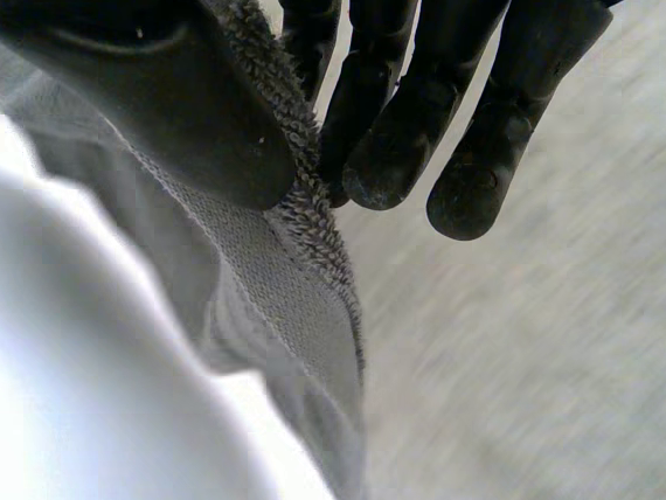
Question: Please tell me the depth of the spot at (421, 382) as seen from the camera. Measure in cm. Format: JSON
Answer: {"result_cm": 55.7}

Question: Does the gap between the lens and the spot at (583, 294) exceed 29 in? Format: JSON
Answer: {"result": false}

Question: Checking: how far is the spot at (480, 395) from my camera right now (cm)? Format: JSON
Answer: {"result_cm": 52.5}

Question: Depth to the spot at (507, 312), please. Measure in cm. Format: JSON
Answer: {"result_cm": 52.6}

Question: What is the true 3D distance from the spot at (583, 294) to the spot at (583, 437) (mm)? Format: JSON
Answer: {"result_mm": 145}

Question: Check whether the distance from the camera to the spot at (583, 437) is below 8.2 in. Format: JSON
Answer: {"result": false}

